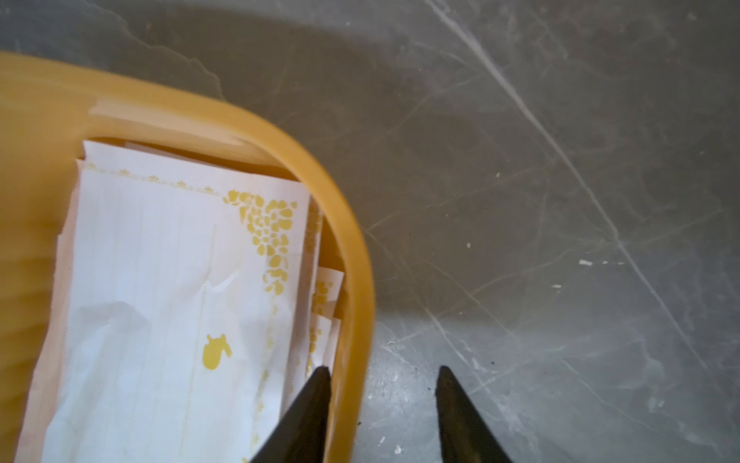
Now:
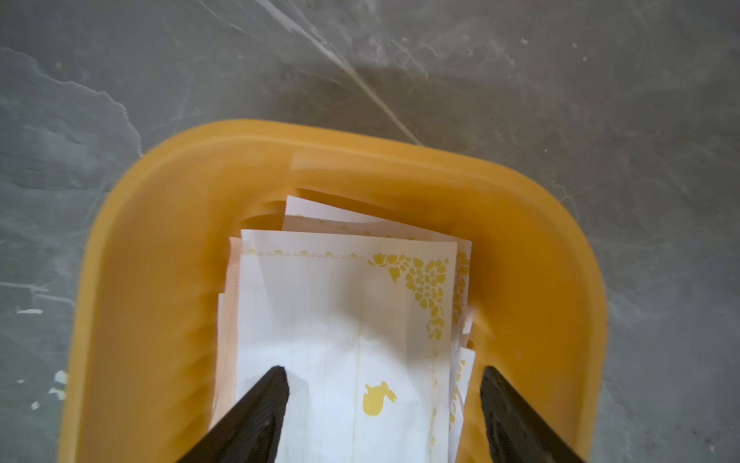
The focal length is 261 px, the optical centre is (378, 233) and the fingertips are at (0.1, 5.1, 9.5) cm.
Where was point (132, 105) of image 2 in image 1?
[225, 76]
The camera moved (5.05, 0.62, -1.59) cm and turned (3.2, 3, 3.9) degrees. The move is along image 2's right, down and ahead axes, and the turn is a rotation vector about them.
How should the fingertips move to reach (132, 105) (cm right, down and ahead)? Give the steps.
In image 1: (225, 76)
Lens distortion: small
Without the rotation = (225, 76) rotated by (-3.2, -3, -3.9) degrees = (201, 102)
Parallax in x = 201 - 132 = 69 px
Pixels from centre = 201 - 378 = -177 px
Depth = (focal length * move right - pixels from centre * move ahead) / parallax = (261 * 5.05 - (-177) * (-1.59)) / 69 = (1318.05 - 281.43) / 69 = 1036.62 / 69 = 15.0 cm
Right of the camera ~ -14.2 cm
Down from the camera ~ -6.9 cm
Offset = (right, down, depth) - fingertips = (-14.2, -6.9, 15.0) - (0.1, 5.1, 9.5) = (-14.3, -12.0, 5.5) cm
Would closing now pinch that exact spot? no
